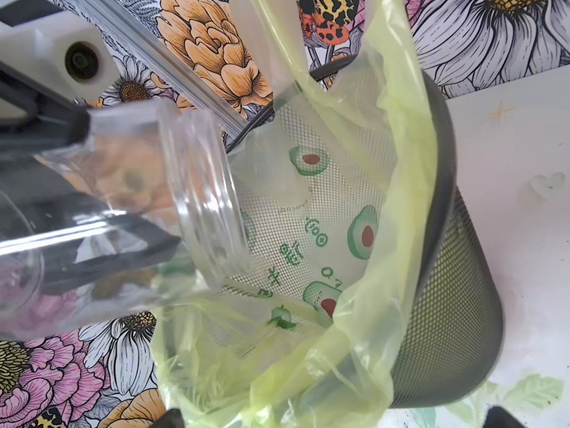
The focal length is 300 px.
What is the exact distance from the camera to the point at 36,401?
0.552m

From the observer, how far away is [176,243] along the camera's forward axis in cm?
13.7

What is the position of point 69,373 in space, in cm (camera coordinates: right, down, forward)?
(-37.7, 26.8, 57.9)

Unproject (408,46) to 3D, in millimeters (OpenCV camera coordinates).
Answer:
(56, -70, 136)

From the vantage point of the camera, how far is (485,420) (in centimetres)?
7.8

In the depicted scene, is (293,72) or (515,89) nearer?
(293,72)

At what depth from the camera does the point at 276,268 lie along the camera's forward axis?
0.328m

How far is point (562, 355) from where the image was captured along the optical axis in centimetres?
23.9

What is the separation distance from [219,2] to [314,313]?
0.490 m

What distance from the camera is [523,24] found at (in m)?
0.365

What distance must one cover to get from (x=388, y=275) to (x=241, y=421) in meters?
0.085

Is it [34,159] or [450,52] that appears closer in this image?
[34,159]

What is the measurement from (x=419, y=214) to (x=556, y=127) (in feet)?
1.245

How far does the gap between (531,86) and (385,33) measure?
0.394 metres

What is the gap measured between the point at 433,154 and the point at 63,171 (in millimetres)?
145

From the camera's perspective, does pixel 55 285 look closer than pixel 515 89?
Yes

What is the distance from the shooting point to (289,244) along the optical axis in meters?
0.337

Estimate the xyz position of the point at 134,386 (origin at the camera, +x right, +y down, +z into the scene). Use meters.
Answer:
(-0.300, 0.329, 0.635)

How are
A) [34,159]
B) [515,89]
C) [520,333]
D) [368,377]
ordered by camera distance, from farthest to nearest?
[515,89] → [520,333] → [34,159] → [368,377]

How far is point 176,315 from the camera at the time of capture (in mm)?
224

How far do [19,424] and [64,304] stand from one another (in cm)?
60.0

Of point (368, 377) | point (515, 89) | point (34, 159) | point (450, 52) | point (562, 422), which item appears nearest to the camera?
point (368, 377)

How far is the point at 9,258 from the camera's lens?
12.7cm
